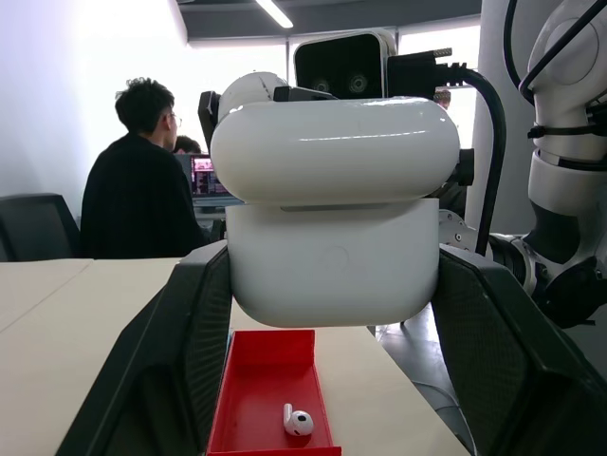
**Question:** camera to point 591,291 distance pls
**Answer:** Roughly 29.7cm.

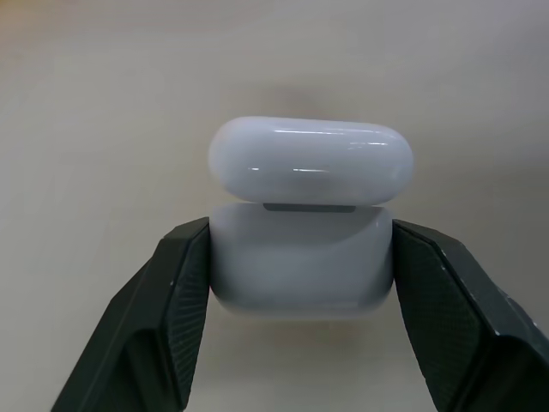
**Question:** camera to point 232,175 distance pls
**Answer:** Roughly 7.7cm.

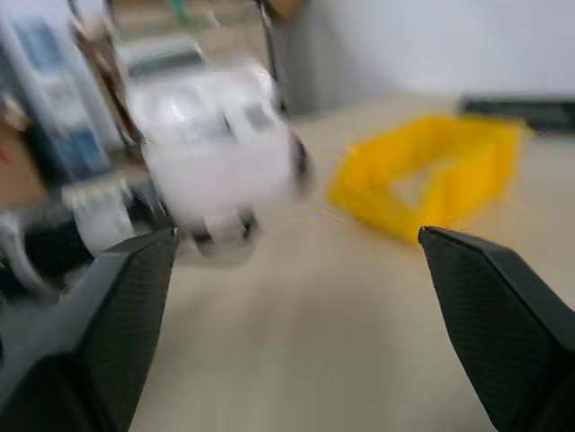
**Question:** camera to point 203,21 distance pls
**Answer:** Roughly 95.4cm.

